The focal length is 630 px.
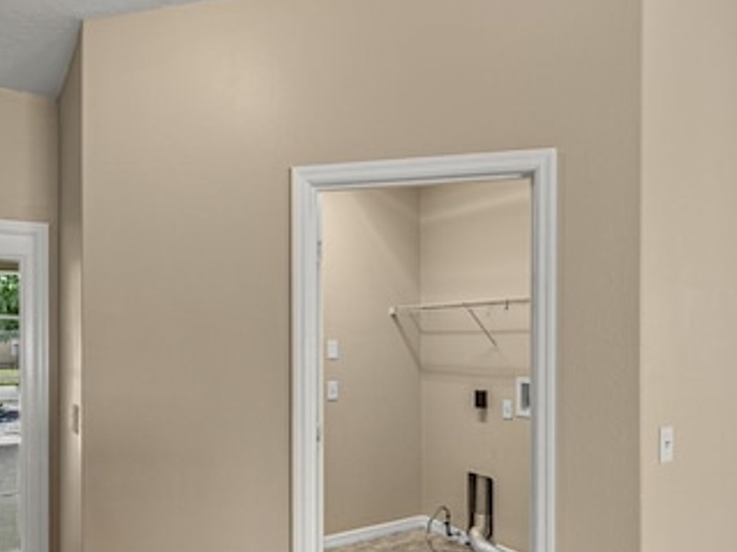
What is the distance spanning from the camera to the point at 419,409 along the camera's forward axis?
4624 millimetres

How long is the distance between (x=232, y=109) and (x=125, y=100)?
1.51 feet

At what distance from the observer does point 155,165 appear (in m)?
2.47

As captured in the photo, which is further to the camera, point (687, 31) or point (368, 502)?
point (368, 502)

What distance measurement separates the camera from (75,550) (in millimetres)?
2617

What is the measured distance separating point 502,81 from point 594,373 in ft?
3.34

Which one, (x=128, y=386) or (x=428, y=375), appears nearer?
(x=128, y=386)

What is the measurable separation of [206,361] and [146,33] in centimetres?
131

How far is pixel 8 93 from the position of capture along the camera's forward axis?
10.8ft

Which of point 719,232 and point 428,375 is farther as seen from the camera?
point 428,375

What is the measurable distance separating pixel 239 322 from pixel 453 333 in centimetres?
239

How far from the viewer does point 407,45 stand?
92.5 inches

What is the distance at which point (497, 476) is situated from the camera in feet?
13.2

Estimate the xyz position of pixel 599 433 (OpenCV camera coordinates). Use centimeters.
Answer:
(74, 52, 202)

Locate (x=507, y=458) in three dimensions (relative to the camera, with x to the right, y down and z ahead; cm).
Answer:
(88, 120, 397)

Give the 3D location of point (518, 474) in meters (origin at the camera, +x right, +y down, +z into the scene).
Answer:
(0.94, 1.27, 3.87)

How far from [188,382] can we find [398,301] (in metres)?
2.44

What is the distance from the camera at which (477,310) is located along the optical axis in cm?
427

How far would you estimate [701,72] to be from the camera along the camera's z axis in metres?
2.40

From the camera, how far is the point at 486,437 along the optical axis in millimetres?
4143

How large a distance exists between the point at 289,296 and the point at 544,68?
1.14 metres
